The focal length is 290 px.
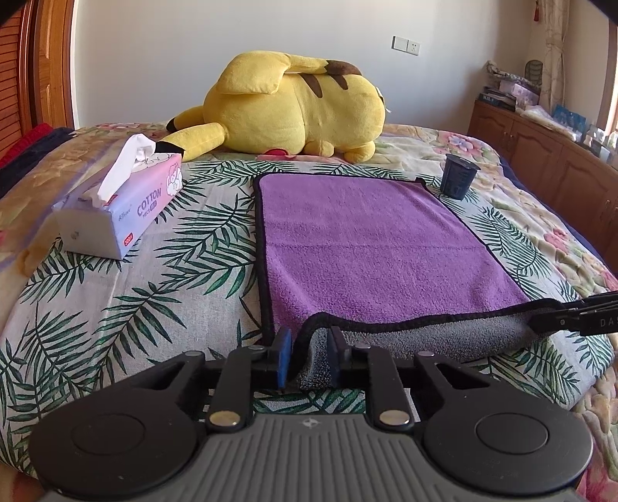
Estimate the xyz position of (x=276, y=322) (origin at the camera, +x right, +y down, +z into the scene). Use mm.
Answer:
(-24, 38, 196)

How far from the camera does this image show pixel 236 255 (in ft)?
0.834

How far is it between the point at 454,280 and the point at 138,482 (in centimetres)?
29.2

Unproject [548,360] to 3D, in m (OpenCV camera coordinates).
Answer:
(0.221, 0.086, 0.191)

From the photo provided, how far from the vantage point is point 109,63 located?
97.3 centimetres

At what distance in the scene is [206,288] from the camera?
214 mm

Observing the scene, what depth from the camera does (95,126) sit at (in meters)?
0.591

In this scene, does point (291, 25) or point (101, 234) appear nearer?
point (101, 234)

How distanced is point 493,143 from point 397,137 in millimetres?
1107

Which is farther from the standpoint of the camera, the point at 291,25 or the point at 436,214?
the point at 291,25

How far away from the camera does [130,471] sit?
0.036 m

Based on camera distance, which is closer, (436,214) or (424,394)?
(424,394)

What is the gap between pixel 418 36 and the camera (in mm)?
1174

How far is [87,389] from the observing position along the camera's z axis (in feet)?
0.427

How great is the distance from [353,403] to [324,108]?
0.542 m

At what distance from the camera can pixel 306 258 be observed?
26.1cm

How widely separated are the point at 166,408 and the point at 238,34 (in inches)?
64.28
